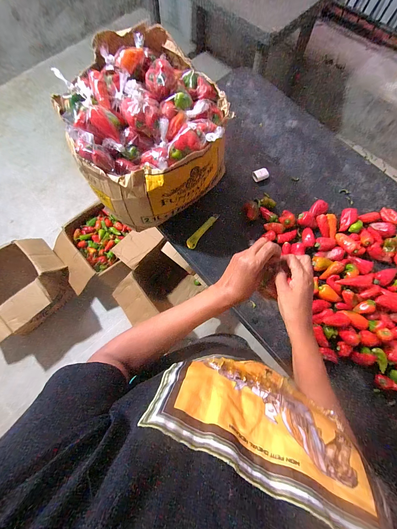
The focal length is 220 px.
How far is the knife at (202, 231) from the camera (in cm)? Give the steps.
Opposite edges: (215, 214), (188, 248)
True size parallel to the image plane ≈ 14.2 cm
Size in pixels = sqrt((215 - 188)^2 + (248 - 214)^2) = 43 px
Distance = focal length * true size / size in pixels = 220 * 14.2 / 43 = 72.7 cm
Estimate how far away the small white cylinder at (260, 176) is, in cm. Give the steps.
Opposite edges: (252, 178), (268, 172)
True size parallel to the image plane ≈ 6.0 cm
Size in pixels = sqrt((268 - 252)^2 + (178 - 172)^2) = 17 px
Distance = focal length * true size / size in pixels = 220 * 6.0 / 17 = 77.6 cm
